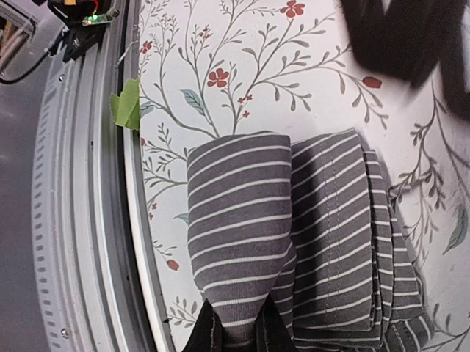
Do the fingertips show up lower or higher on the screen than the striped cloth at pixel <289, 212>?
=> Lower.
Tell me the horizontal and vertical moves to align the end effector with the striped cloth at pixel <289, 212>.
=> Right 1.7 centimetres, then up 3.9 centimetres.
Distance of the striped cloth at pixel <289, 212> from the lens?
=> About 8.5 centimetres.
